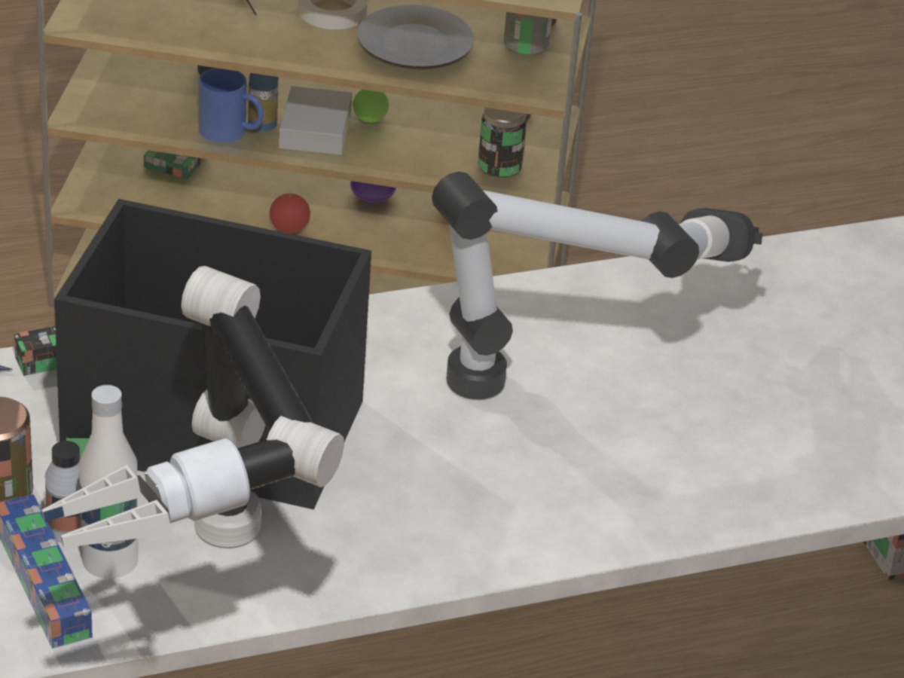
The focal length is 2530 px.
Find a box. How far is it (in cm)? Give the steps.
Pixel: (44, 572)
Endpoints: (20, 582), (66, 560)
Size in the image = √((66 − 20)² + (582 − 560)²) = 51 px
Physical size ≈ 5.3 cm
Depth = focal length × physical size ÷ size in the image = 2530 × 5.3 ÷ 51 = 262.9 cm
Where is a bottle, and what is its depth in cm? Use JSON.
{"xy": [97, 465], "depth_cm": 262.1}
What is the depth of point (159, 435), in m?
2.810
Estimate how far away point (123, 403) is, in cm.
279.5
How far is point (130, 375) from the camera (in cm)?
276.7
